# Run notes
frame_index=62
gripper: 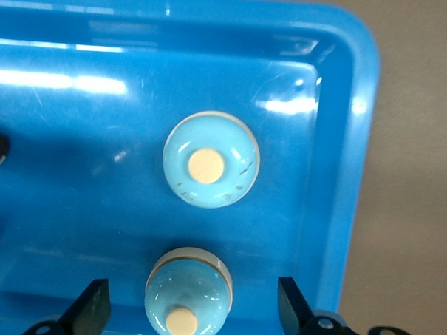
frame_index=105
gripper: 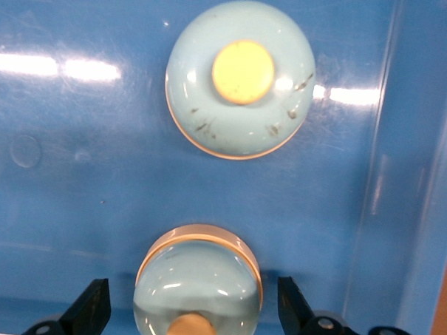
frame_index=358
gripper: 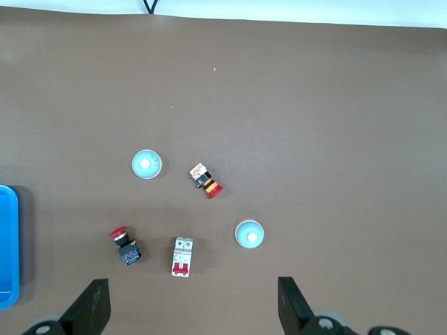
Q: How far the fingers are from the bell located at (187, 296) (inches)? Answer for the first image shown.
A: The gap is 1.0 inches.
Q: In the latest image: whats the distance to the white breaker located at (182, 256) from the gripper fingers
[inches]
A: Around 17.2 inches to the white breaker located at (182, 256).
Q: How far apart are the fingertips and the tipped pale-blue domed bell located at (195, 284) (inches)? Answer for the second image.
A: Close to 2.0 inches.
